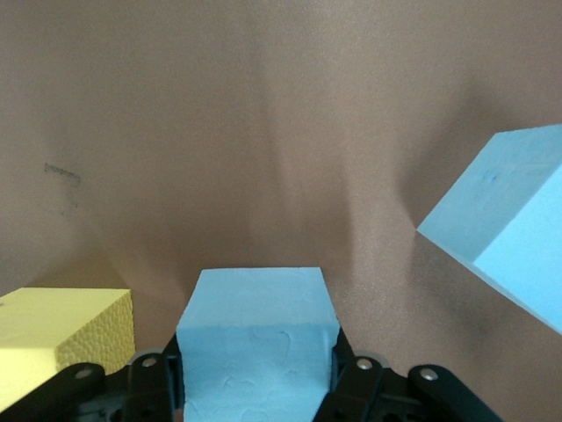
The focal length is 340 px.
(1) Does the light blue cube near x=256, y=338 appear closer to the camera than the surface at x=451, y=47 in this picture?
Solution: yep
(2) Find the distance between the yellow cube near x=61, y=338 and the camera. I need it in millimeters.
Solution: about 134 mm
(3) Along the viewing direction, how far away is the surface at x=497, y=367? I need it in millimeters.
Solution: about 184 mm
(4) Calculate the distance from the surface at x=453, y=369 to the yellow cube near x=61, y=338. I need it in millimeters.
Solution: about 191 mm
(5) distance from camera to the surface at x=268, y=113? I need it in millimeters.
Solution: about 167 mm
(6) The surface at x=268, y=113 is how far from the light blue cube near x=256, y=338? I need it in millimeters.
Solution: about 104 mm
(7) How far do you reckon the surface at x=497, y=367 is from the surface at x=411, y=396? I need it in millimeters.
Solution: about 115 mm
